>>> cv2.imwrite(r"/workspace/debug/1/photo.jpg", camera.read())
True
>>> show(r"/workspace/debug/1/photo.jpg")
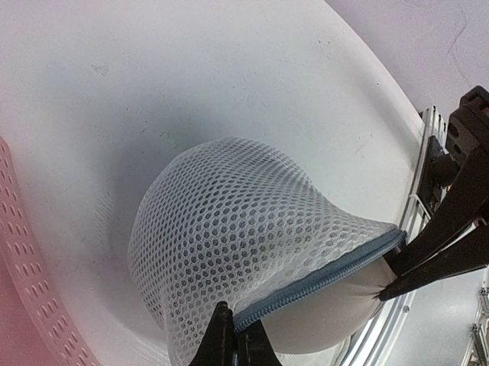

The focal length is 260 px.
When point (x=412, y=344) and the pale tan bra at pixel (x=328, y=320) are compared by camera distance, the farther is point (x=412, y=344).
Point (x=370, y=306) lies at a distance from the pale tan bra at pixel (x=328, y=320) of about 2.2 cm.
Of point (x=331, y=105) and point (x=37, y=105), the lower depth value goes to point (x=37, y=105).
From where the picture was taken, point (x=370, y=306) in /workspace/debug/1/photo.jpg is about 10.6 cm away.
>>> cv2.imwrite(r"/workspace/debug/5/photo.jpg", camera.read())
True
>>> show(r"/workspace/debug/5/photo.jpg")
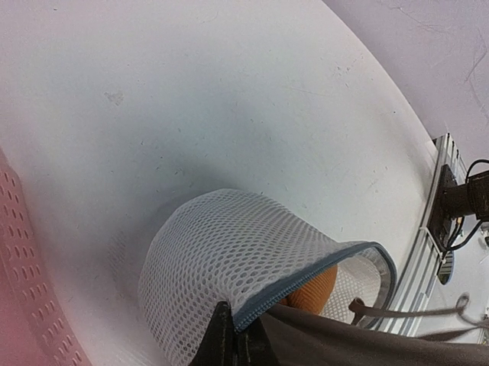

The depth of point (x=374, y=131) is 38.1 cm.
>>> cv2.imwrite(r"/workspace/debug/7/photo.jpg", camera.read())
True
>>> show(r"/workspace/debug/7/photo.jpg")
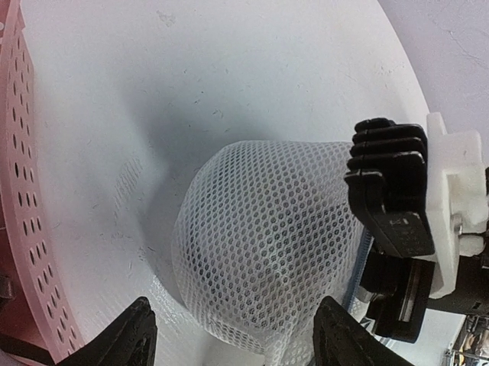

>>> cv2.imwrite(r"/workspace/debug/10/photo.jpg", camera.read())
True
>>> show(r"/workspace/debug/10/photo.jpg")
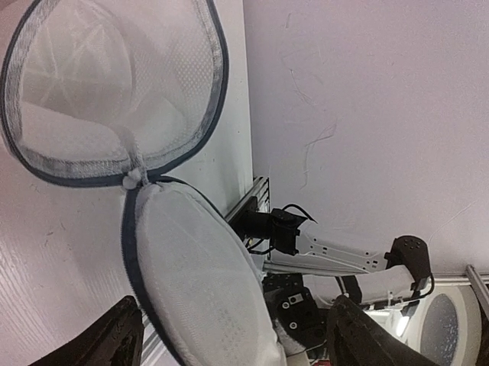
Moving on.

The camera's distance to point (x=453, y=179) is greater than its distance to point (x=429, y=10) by 10.8 cm.
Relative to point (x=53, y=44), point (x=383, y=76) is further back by 39.9 cm.
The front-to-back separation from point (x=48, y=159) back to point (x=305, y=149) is 51.4 cm.
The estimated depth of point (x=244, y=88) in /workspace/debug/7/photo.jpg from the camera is 22.9 cm.
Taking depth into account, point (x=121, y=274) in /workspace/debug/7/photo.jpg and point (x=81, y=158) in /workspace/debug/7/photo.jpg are 8.8 cm apart.
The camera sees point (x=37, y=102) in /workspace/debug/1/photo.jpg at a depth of 19.4 cm.
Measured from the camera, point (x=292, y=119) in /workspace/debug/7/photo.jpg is 25.1 cm away.
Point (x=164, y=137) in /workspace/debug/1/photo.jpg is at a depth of 24.1 cm.
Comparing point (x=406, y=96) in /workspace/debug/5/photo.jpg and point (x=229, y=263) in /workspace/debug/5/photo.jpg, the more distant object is point (x=406, y=96) in /workspace/debug/5/photo.jpg.
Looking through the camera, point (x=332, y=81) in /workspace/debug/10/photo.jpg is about 61.4 cm away.
